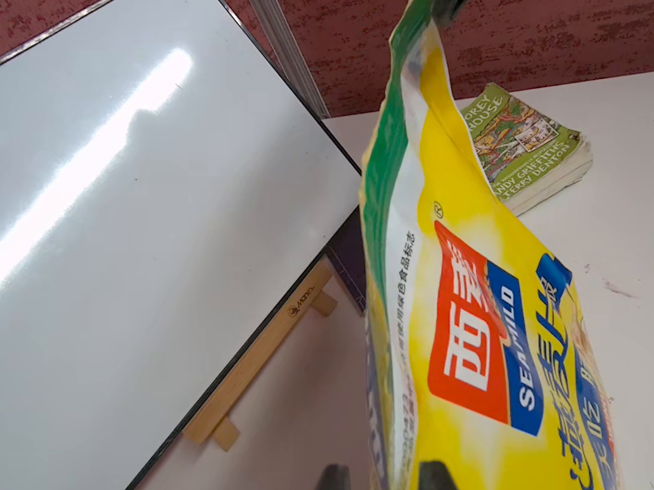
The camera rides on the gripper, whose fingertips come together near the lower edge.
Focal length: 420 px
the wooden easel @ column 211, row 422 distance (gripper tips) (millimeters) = 330
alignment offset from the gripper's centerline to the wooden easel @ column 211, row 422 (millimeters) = left 153 / down 212
